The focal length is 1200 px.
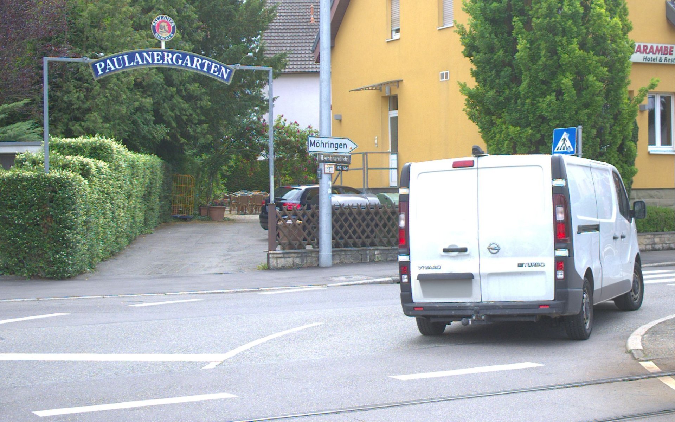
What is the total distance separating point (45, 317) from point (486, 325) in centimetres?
694

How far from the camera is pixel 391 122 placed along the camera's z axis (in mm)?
34997

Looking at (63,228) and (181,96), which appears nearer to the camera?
(63,228)

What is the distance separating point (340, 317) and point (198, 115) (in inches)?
967

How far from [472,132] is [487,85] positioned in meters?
1.35

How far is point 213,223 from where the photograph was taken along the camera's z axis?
38.4 metres

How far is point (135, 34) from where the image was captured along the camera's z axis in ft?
112

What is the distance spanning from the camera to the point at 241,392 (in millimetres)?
9623

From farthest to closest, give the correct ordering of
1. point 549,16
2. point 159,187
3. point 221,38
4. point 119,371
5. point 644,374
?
point 221,38 > point 159,187 > point 549,16 > point 119,371 > point 644,374

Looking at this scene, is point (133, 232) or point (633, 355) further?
point (133, 232)

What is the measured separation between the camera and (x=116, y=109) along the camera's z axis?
110 feet

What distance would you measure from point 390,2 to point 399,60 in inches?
70.1

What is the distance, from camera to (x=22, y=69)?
3000cm

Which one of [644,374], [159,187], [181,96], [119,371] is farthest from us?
[181,96]

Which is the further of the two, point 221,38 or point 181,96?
point 221,38

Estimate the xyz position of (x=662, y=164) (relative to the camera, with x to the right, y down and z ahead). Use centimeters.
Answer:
(853, -111, 3146)

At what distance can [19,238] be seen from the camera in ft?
70.7

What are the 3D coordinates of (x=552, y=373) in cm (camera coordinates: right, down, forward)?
(187, 143, 1037)

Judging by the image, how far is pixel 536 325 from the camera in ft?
38.7

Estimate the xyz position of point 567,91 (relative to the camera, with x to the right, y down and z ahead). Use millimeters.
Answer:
(5253, -2588, 27278)

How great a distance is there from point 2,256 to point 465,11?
13.3 m

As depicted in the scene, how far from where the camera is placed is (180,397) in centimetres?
933

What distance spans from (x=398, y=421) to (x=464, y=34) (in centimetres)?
2390
